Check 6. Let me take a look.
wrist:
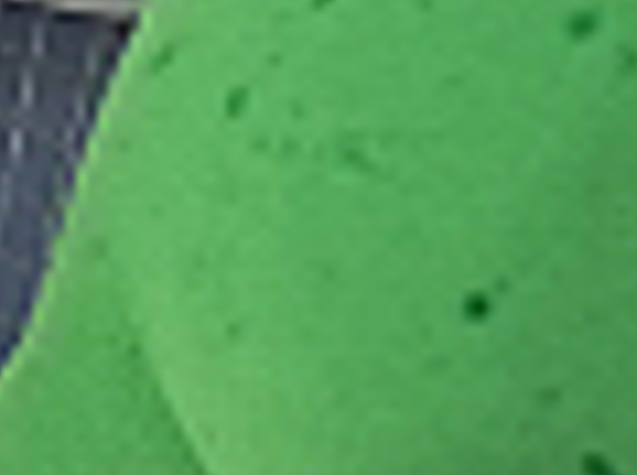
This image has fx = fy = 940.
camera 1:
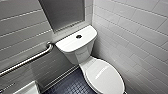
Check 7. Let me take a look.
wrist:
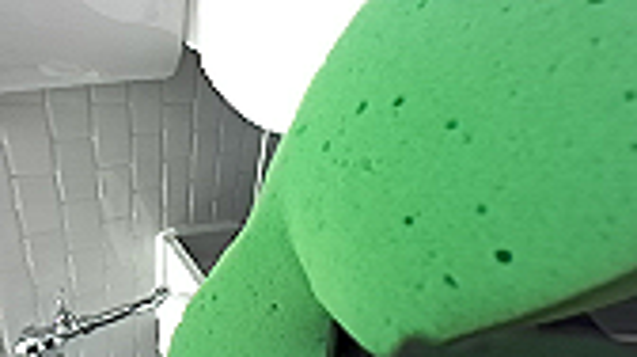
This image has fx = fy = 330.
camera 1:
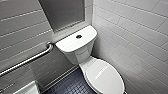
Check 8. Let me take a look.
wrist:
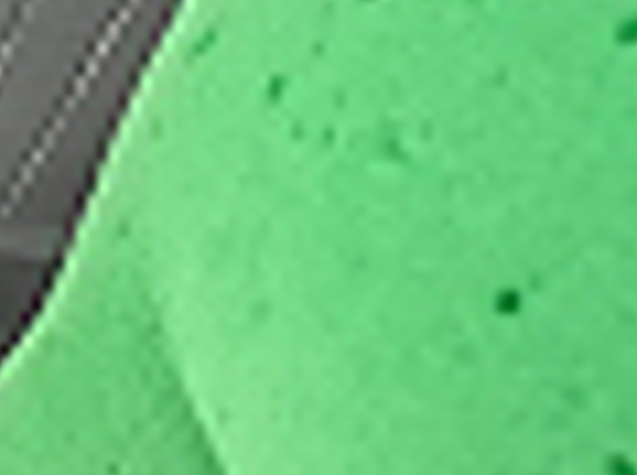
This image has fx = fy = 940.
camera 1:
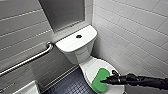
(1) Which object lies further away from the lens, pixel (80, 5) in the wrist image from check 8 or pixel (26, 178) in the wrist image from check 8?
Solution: Pixel (26, 178) in the wrist image from check 8, I'd say.
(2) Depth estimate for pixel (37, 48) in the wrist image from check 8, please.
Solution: Looks like 0.730 m.
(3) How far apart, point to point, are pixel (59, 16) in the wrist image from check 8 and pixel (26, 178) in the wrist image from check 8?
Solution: Around 0.192 m, point to point.
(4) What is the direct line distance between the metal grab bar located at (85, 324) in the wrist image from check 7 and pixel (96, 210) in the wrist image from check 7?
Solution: Looks like 0.302 m.
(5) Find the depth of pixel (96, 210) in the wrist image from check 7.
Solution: About 0.840 m.
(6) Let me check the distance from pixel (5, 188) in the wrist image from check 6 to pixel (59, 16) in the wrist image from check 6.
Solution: My estimate is 0.147 m.
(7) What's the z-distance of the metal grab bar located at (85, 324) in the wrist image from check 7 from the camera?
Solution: About 0.857 m from the camera.
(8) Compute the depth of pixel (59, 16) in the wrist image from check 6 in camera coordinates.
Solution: Depth: 0.674 m.
